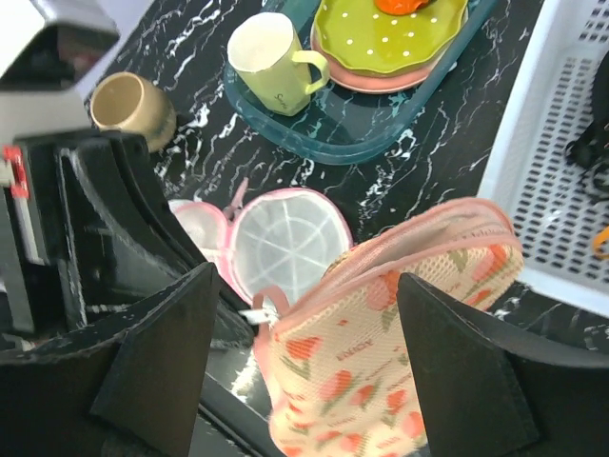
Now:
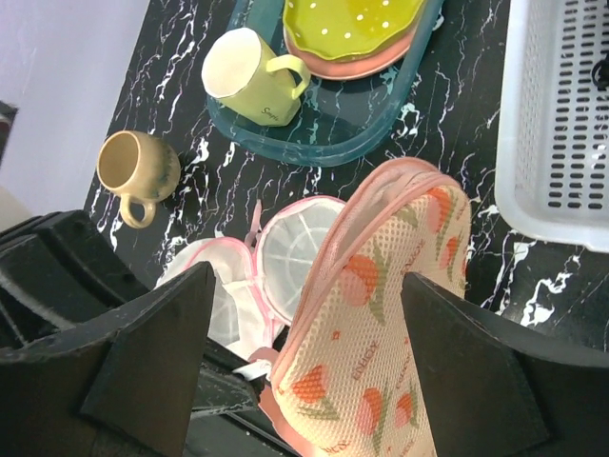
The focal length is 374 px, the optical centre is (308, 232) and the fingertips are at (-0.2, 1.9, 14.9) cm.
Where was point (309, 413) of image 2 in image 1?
[288, 364]
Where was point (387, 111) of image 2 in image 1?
[390, 131]
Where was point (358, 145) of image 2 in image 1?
[354, 152]
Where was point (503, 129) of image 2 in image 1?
[489, 173]
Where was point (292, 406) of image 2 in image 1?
[279, 352]
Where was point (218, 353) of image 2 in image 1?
[229, 293]
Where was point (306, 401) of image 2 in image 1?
[291, 355]
